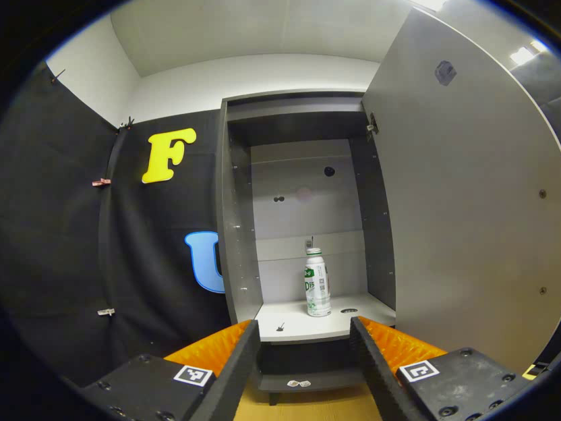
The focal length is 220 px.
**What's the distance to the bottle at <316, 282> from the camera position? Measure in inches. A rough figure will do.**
20 inches

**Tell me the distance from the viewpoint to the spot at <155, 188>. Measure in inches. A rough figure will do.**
37 inches

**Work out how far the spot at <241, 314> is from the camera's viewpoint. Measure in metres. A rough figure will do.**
0.42 metres

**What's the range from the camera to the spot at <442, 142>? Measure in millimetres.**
227 millimetres

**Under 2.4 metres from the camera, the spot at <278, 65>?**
yes

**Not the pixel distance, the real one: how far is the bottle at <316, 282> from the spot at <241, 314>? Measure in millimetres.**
210 millimetres

